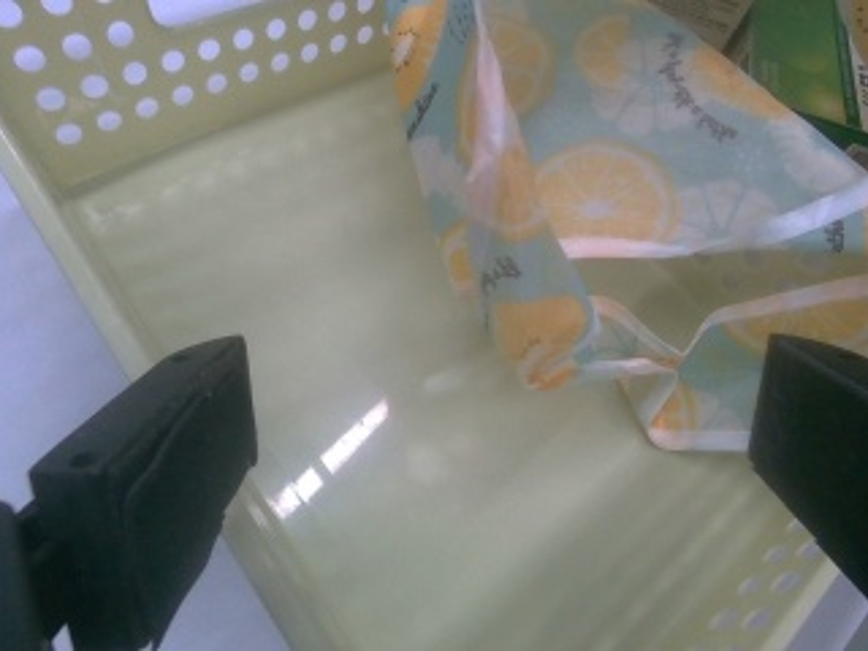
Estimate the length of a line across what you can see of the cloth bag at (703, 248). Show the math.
Real size ~ 14.5 cm
Endpoints: (703, 44), (703, 448)
Size in pixels = 448 - 44 = 404 px
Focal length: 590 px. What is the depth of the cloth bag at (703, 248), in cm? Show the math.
Depth = focal length * real size / size in pixels = 590 * 14.5 / 404 = 21.2 cm
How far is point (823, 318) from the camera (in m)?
0.203
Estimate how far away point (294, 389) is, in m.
0.211
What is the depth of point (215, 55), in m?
0.239
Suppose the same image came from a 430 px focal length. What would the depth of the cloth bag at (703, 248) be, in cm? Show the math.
Depth = focal length * real size / size in pixels = 430 * 14.5 / 404 = 15.4 cm
